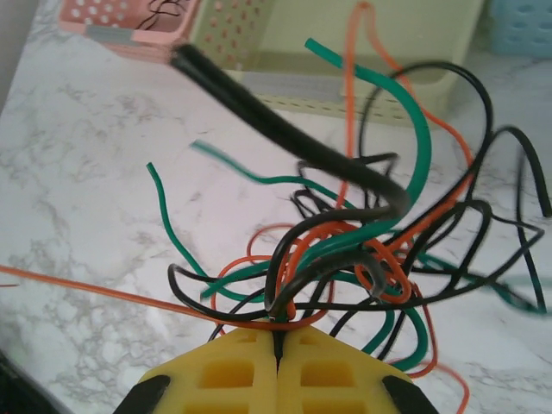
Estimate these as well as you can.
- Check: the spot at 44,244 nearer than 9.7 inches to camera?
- No.
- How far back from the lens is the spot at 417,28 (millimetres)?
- 282 millimetres.
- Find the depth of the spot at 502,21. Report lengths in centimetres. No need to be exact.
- 21 centimetres.
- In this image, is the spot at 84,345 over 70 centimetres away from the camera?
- No.
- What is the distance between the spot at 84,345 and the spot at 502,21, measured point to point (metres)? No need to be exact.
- 0.49 metres.
